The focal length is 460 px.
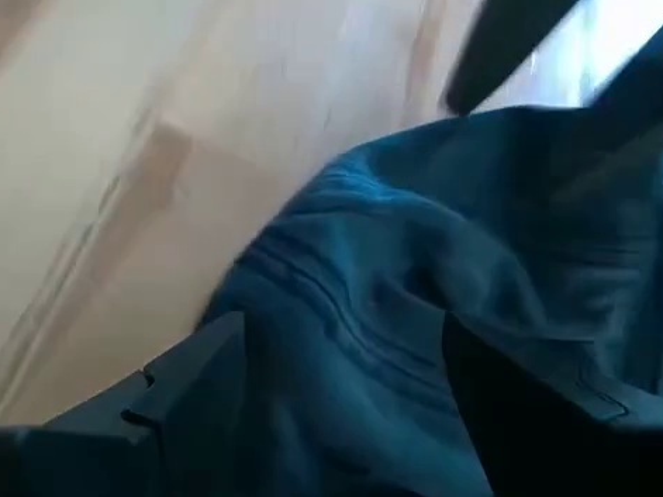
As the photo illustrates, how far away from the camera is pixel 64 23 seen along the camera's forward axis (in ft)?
0.455

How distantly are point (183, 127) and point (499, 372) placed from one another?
116mm

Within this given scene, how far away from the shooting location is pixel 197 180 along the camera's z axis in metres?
0.140

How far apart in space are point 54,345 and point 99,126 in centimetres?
6.5

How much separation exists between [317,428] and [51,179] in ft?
0.323

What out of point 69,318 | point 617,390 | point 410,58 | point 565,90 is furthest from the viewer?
point 565,90

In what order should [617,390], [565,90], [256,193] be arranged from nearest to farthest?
1. [617,390]
2. [256,193]
3. [565,90]

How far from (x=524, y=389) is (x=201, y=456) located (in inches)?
2.09

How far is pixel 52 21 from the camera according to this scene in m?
0.137

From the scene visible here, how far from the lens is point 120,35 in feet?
0.478

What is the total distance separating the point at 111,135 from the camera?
13.4 cm

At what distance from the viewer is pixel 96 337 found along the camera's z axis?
0.375ft

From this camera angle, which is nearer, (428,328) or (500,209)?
(428,328)

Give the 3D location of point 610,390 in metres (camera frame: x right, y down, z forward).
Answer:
(0.041, 0.021, 0.069)

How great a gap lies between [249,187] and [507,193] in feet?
0.276

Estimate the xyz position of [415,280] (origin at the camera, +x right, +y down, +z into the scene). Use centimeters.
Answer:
(2.5, 1.0, 13.7)

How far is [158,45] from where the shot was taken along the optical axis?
5.91 inches

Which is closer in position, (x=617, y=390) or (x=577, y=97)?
(x=617, y=390)

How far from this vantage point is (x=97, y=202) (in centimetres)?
12.6

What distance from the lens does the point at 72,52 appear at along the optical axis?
0.449 ft

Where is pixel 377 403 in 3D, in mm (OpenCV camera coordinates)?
(12, 41, 122)

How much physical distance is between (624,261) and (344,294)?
0.334 feet

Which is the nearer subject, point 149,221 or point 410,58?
point 149,221
